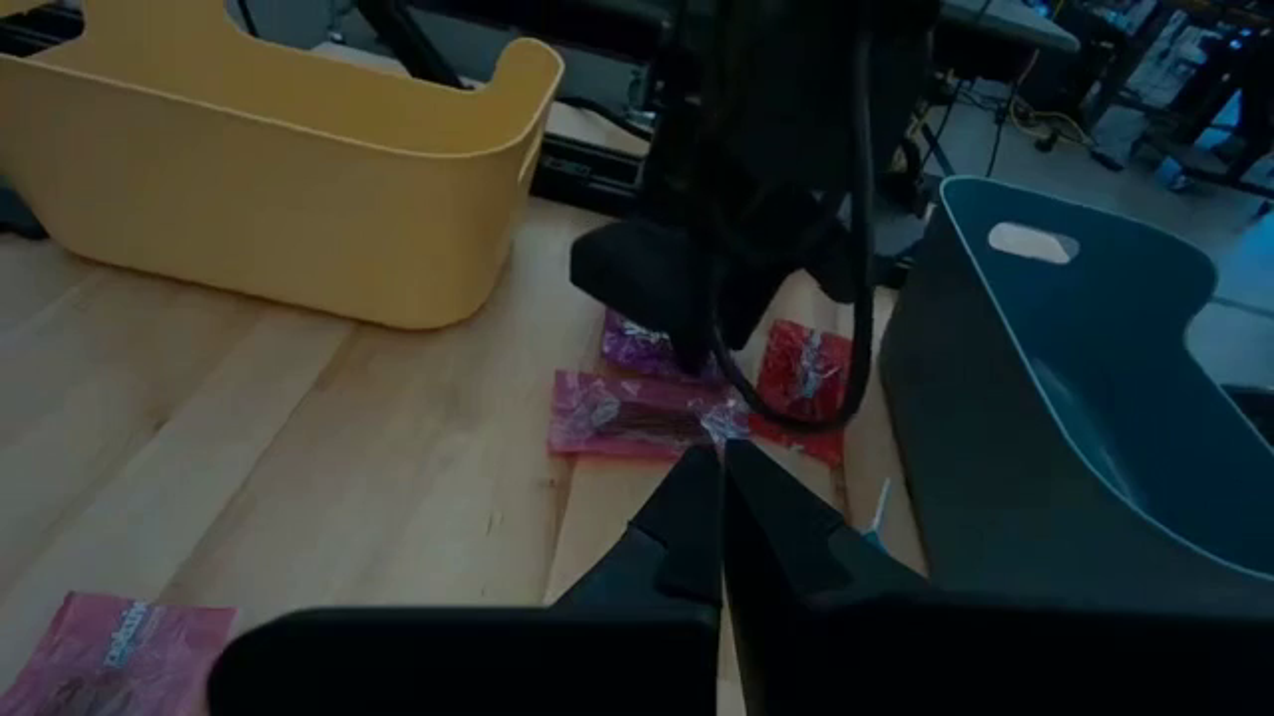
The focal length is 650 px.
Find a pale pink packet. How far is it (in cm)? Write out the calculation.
Location: (622, 416)
Edges: (555, 411), (747, 423)
Size in pixels = sqrt((747 - 555)^2 + (423 - 411)^2) = 192 px
True size: about 10.8 cm
Distance from the camera = focal length * true size / size in pixels = 650 * 10.8 / 192 = 36.6 cm
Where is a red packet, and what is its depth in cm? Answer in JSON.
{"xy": [803, 378], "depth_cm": 39.9}
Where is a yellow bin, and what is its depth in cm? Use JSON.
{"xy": [231, 162], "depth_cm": 28.1}
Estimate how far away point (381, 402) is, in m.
0.321
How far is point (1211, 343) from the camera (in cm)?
236.8
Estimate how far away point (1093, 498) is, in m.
0.221
